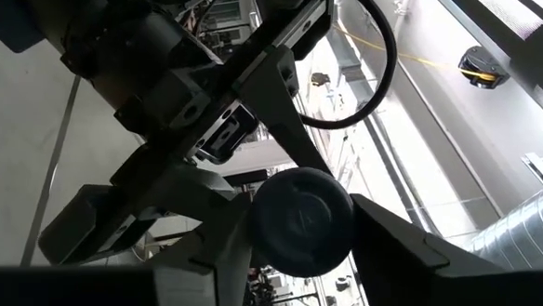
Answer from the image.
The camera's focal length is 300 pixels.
1. How much distance lies between the spot at pixel [472, 18] and the spot at pixel [399, 145], point to point? (Unit: centimetres) Leave out the unit.
274.5
2. How much distance lies between the spot at pixel [220, 225] and the spot at pixel [430, 39], point to point? (Unit: centimetres) Leave out the unit.
322.8
3. How much distance lies between the spot at pixel [405, 65] and the spot at pixel [542, 305], point to point? (Unit: centimetres) Leave out the unit.
374.5
